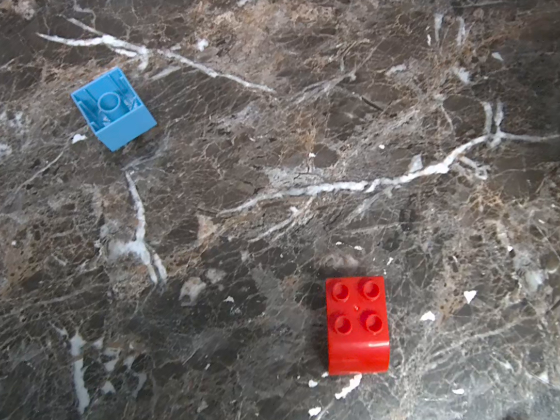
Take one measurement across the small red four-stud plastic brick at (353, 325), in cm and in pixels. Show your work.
Physical size ≈ 3.1 cm
Edges: (327, 326), (388, 324)
Size in the image = √((388 - 327)² + (326 - 324)²) = 61 px
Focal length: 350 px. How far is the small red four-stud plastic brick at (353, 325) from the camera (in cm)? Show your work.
Depth = focal length · physical size / size in the image = 350 · 3.1 / 61 = 17.8 cm
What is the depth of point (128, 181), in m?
0.217
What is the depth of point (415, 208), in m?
0.218
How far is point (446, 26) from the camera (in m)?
0.254
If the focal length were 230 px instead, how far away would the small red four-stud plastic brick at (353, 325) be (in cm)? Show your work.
Depth = focal length · physical size / size in the image = 230 · 3.1 / 61 = 11.7 cm
